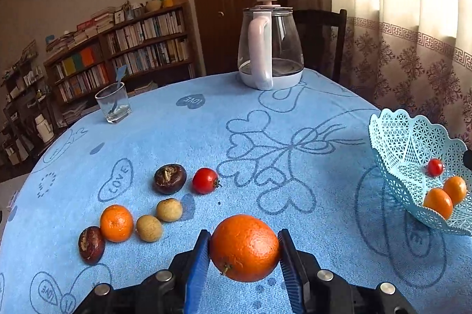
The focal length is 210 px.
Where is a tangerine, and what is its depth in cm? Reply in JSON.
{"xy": [116, 223], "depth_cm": 18.6}
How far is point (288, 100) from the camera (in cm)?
37.7
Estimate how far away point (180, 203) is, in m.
0.21
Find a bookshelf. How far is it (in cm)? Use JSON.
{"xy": [121, 52], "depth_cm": 142.9}
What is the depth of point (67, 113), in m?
1.64
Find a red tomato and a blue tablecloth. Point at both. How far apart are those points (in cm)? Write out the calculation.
Red tomato: pixel (205, 180), depth ≈ 22.9 cm
Blue tablecloth: pixel (315, 194), depth ≈ 22.4 cm
Difference in the image plane ≈ 12.1 cm
Depth difference = 22.9 − 22.4 = 0.5 cm
Total distance = √(difference in the image plane² + depth difference²) = √(12.1² + 0.5²) = 12.1 cm
